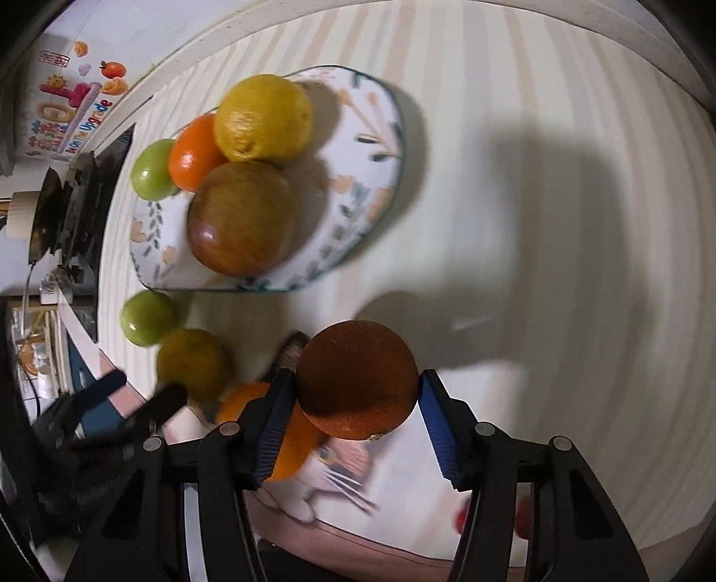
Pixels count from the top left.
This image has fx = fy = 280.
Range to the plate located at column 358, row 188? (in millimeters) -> It's about 144 mm away.
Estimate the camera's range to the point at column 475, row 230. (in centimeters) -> Around 13.6 cm.
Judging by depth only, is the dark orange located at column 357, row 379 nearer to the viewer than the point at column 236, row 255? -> yes
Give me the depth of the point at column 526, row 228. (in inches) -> Estimated at 4.9 in.
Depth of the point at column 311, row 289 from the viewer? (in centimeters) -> Maybe 16.9 cm.
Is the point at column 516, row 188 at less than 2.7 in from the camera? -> no
